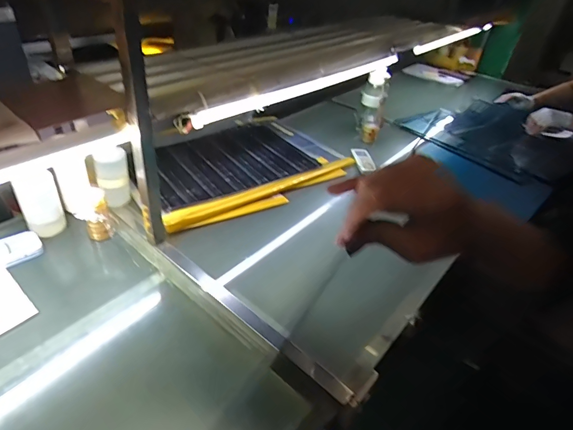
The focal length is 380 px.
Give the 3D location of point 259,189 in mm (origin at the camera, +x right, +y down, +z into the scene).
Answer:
(-78, -72, 1048)

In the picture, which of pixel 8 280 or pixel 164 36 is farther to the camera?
pixel 164 36

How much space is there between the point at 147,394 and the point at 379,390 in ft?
1.336

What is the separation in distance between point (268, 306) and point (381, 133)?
1165 millimetres

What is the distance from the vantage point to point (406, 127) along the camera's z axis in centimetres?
158.0

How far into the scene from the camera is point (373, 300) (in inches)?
26.32

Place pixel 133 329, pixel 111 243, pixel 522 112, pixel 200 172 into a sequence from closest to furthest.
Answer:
pixel 133 329 < pixel 111 243 < pixel 200 172 < pixel 522 112

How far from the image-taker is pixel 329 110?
1.589 m

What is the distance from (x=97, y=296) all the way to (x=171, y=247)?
195 mm

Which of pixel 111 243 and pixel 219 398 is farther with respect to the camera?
pixel 111 243

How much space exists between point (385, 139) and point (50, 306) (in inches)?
55.99

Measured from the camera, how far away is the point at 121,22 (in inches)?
22.11

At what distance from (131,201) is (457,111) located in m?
1.616

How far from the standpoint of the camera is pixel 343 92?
150.5 centimetres

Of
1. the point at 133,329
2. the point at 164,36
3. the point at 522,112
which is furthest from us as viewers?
the point at 164,36

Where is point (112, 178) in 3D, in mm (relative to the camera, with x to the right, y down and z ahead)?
(-437, -92, 911)

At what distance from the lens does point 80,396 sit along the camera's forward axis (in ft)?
1.813

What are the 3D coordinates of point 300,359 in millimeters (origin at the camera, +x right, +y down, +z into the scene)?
(24, 249, 652)

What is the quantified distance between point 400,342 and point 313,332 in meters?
0.154

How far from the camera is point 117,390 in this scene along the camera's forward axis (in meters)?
0.573

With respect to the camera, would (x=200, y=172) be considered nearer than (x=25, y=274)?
No

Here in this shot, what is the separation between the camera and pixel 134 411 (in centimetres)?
55.5

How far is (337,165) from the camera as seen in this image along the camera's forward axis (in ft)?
4.025
